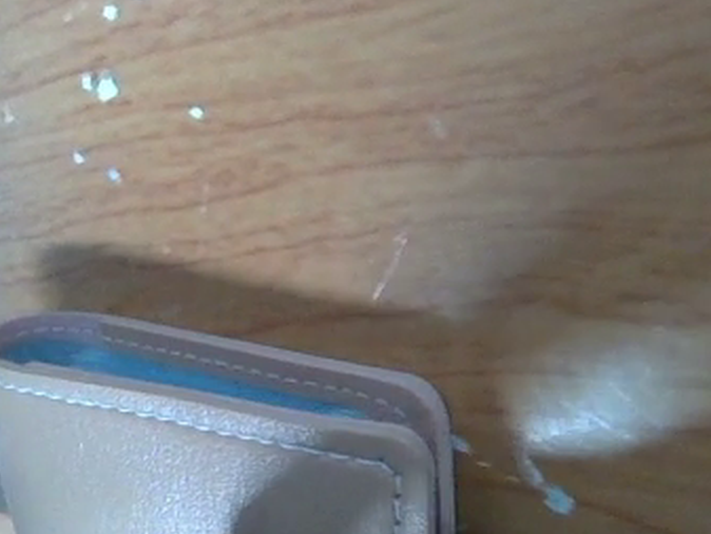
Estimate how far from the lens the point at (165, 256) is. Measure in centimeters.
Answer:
Roughly 11.2 cm.
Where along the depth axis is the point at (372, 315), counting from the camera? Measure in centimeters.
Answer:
I'd say 9.3 cm.
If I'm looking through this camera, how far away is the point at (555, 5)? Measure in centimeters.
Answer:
It's 7.1 cm away.
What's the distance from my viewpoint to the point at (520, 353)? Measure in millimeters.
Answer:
Approximately 83 mm.
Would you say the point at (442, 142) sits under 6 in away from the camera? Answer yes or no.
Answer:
yes
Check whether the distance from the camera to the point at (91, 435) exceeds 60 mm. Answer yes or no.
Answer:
yes
